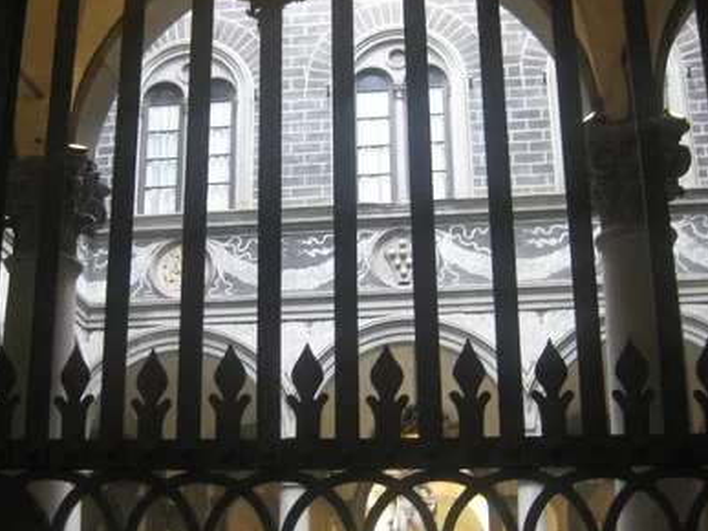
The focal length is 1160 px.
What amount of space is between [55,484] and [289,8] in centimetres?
985

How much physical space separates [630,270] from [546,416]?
528cm

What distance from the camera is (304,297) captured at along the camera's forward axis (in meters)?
14.3

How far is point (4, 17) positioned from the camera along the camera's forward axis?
8.78ft

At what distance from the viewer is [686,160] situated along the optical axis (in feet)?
21.0

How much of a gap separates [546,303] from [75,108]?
7.64 metres

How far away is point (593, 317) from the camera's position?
7.75 feet

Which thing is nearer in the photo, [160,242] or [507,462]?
[507,462]

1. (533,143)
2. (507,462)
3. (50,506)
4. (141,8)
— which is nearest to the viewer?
(507,462)

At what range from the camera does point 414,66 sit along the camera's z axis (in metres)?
2.68

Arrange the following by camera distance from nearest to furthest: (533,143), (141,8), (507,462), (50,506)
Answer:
(507,462) → (141,8) → (50,506) → (533,143)

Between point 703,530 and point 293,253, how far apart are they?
5912 millimetres

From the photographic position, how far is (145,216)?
14.6m

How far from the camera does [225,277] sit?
48.1ft

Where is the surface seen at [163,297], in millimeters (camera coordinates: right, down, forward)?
(-2382, 401, 14520)

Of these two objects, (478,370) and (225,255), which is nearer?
(478,370)

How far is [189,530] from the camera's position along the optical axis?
2.25 m

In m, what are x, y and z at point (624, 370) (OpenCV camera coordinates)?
(0.53, 0.20, 2.27)

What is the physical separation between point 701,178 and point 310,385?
12.7 metres

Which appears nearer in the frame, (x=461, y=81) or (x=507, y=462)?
(x=507, y=462)

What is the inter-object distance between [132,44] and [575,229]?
3.58ft

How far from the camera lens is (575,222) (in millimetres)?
2429

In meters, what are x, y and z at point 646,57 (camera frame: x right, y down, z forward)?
(0.63, -0.45, 2.52)
